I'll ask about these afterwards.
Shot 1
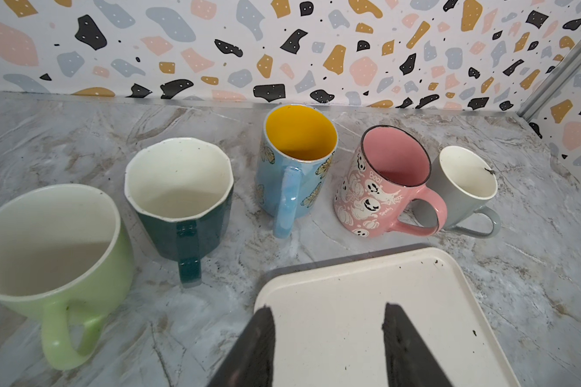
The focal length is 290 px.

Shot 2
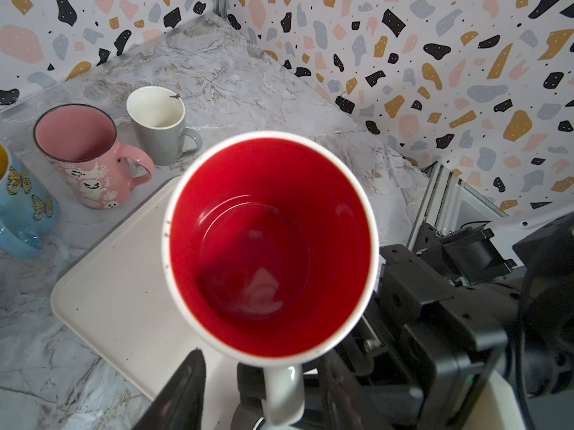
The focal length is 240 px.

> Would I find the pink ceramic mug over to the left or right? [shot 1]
Right.
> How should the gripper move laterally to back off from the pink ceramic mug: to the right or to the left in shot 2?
Right.
